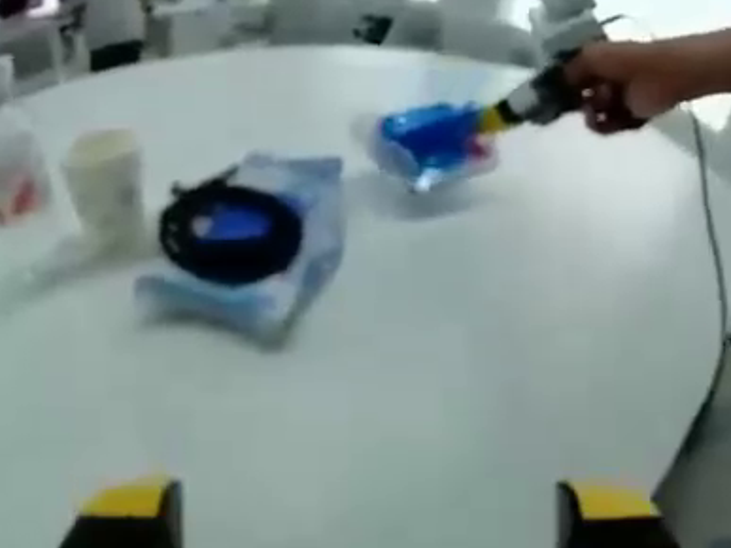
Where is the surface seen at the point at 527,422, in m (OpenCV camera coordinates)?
(0.101, 0.089, 0.220)

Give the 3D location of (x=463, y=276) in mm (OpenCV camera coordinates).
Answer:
(79, 1, 317)

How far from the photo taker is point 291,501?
0.167 m

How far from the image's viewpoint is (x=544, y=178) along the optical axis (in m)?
0.522

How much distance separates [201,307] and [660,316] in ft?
1.360

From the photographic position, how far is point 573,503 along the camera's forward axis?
8.7cm

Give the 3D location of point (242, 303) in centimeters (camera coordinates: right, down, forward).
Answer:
(-7.5, 1.7, 23.9)

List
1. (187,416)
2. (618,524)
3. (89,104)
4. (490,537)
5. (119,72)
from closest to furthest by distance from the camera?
1. (618,524)
2. (490,537)
3. (187,416)
4. (89,104)
5. (119,72)

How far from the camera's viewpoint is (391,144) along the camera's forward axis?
14.34 inches

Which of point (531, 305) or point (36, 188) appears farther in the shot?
point (531, 305)

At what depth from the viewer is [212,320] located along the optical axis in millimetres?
244

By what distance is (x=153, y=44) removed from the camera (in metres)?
2.526

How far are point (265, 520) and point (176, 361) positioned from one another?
0.355ft

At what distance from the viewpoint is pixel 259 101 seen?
22.91 inches

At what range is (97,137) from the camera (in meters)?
0.258

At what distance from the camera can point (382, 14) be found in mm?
2519

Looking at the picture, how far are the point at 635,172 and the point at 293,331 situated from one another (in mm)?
816

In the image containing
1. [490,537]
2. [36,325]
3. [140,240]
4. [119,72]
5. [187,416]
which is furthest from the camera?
[119,72]

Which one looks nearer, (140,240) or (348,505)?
(348,505)

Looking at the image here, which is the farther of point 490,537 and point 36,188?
point 36,188

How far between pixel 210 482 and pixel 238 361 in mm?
76

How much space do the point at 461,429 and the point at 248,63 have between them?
2.889 ft

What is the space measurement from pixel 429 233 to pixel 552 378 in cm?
16.7
